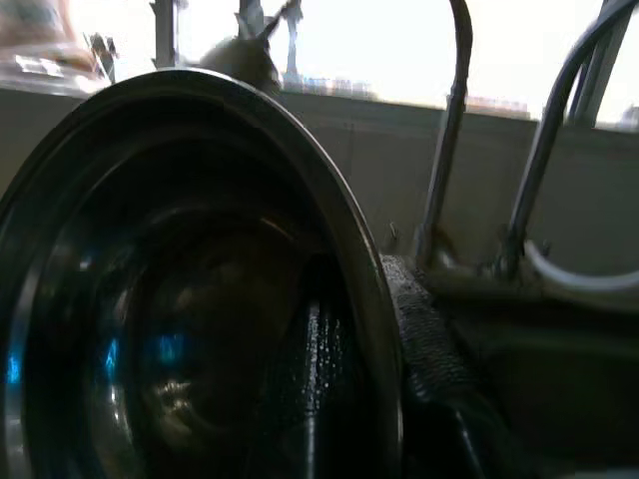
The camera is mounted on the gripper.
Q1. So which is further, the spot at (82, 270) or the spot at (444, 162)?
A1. spot at (444, 162)

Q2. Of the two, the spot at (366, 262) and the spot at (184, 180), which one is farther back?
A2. spot at (184, 180)

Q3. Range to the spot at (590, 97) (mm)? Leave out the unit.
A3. 526

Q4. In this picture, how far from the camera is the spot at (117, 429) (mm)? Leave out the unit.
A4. 135

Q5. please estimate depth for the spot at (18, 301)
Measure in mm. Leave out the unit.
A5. 128

